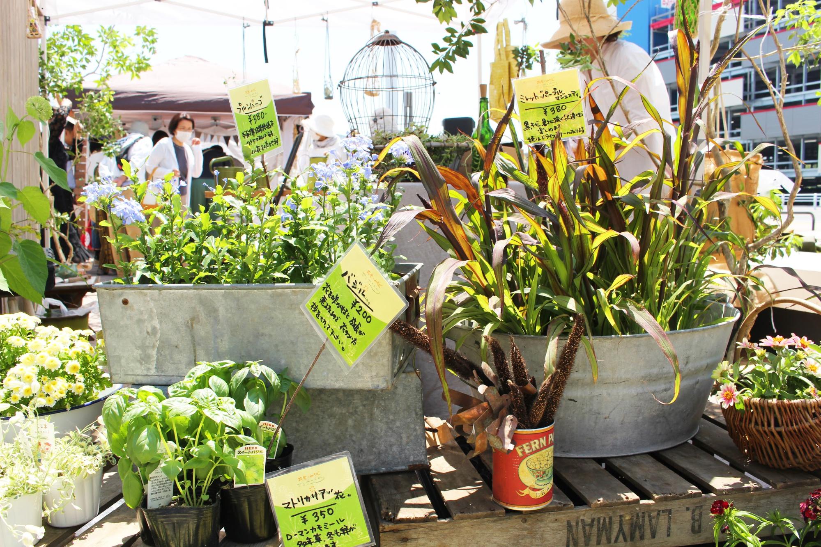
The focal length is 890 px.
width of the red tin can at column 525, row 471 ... 7.9 centimetres.
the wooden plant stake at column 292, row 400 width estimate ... 0.5 centimetres.
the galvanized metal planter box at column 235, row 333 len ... 43.1 centimetres.
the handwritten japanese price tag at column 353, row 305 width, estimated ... 11.5 centimetres.
